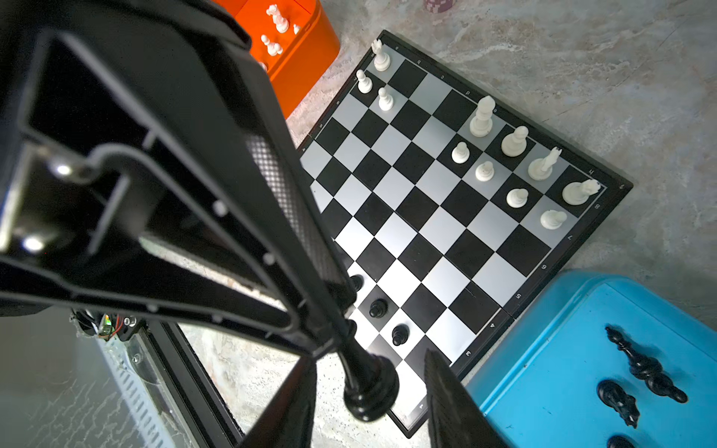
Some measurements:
Prompt: Any idea how far pixel (x=399, y=55) is from pixel (x=475, y=72)?
A. 48mm
B. 83mm
Response: B. 83mm

Prompt: Any idea how far pixel (x=188, y=313) is from pixel (x=86, y=376)?
A. 281mm
B. 521mm
Response: B. 521mm

Prompt: Any idea how far the board located at (x=421, y=256) is from pixel (x=587, y=20)?
A. 268mm
B. 462mm
C. 155mm
D. 90mm
Response: A. 268mm

Prompt: Any idea how far pixel (x=360, y=150) is from pixel (x=465, y=403)?
A. 244mm
B. 65mm
C. 126mm
Response: A. 244mm

Prompt: please estimate depth for the board located at (x=421, y=256)
A. 536mm
B. 246mm
Response: B. 246mm

Prompt: Does pixel (x=465, y=403) or pixel (x=475, y=72) sit farther from the camera?
A. pixel (x=465, y=403)
B. pixel (x=475, y=72)
Response: B. pixel (x=475, y=72)

